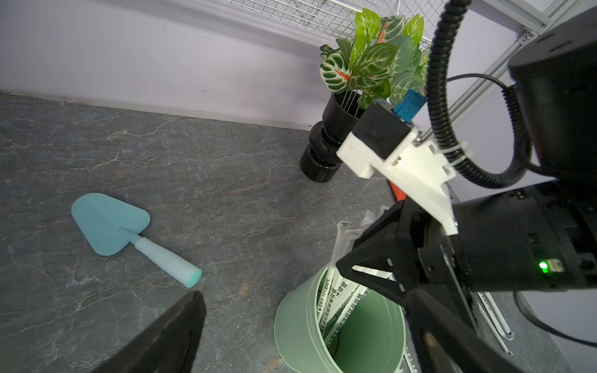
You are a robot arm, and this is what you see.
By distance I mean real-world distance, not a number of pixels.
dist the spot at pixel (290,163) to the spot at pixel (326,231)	173 mm
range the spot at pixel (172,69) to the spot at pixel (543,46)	528 mm
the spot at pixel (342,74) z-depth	295 mm
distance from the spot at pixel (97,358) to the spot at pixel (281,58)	535 mm
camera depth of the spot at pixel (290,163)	508 mm
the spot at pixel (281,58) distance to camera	465 mm
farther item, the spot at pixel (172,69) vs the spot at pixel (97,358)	the spot at pixel (172,69)
